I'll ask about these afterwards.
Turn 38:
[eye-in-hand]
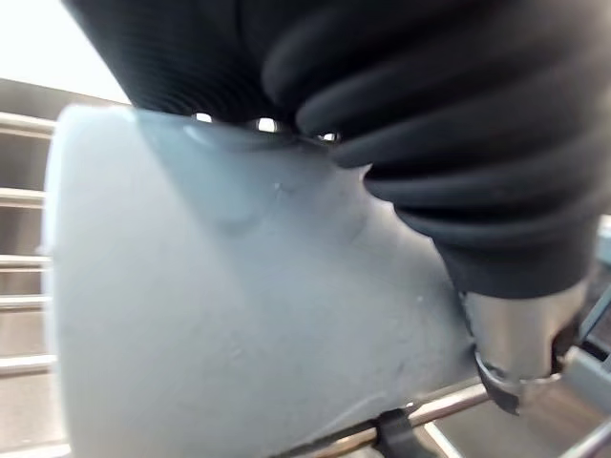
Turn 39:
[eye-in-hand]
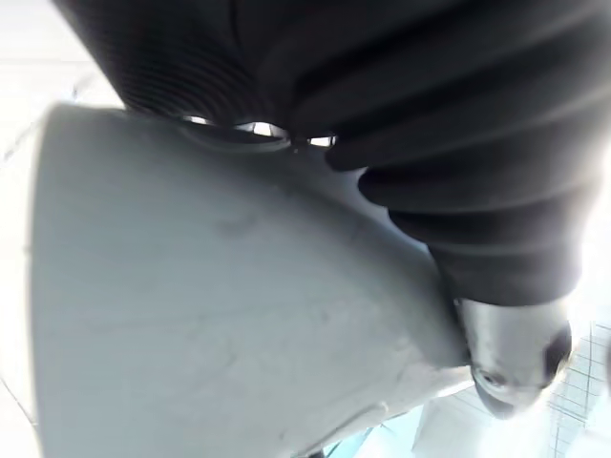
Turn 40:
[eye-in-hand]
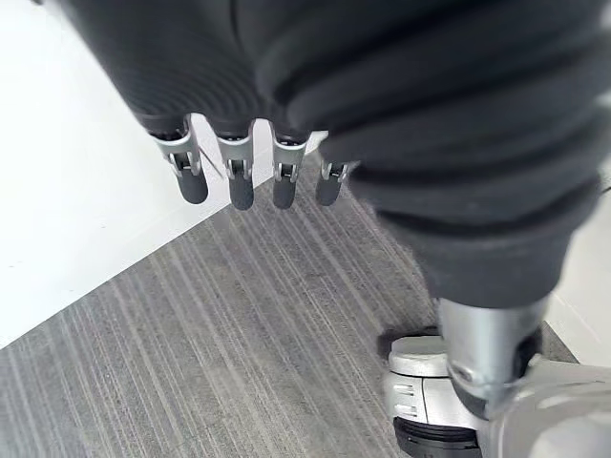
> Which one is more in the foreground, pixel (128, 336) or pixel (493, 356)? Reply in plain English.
Out of pixel (128, 336) and pixel (493, 356), closest to the camera is pixel (493, 356).
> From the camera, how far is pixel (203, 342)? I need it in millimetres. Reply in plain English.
Seen from the camera, pixel (203, 342) lies at a depth of 614 mm.
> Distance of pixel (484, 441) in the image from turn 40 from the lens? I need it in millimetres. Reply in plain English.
Pixel (484, 441) in the image from turn 40 appears at a camera distance of 256 mm.
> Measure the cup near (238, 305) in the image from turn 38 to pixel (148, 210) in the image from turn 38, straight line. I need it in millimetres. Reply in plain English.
The real-world distance between the cup near (238, 305) in the image from turn 38 and pixel (148, 210) in the image from turn 38 is approximately 28 mm.
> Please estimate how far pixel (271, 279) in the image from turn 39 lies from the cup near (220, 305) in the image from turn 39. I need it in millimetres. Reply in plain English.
Taking depth into account, pixel (271, 279) in the image from turn 39 and the cup near (220, 305) in the image from turn 39 are 13 mm apart.
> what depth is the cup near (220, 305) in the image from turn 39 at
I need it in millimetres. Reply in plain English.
The distance from the camera to the cup near (220, 305) in the image from turn 39 is 65 mm.
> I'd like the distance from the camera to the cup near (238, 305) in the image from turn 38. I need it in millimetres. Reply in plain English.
Looking through the camera, the cup near (238, 305) in the image from turn 38 is about 66 mm away.
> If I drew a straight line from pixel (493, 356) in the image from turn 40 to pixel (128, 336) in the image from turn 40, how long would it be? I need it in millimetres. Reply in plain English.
From pixel (493, 356) in the image from turn 40 to pixel (128, 336) in the image from turn 40 it is 706 mm.
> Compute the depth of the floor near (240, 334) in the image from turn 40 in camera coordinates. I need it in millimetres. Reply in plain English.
From the lens, the floor near (240, 334) in the image from turn 40 is about 616 mm away.
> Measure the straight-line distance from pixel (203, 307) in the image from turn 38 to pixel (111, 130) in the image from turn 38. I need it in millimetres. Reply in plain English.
distance from pixel (203, 307) in the image from turn 38 to pixel (111, 130) in the image from turn 38 is roughly 42 mm
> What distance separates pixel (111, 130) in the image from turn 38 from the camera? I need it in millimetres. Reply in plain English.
The distance between the lens and pixel (111, 130) in the image from turn 38 is 61 mm.
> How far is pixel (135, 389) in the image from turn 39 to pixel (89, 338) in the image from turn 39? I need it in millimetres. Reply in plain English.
The 3D distance between pixel (135, 389) in the image from turn 39 and pixel (89, 338) in the image from turn 39 comes to 14 mm.
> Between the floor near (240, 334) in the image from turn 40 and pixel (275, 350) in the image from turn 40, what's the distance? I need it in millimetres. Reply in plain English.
A straight line from the floor near (240, 334) in the image from turn 40 to pixel (275, 350) in the image from turn 40 would be 84 mm long.
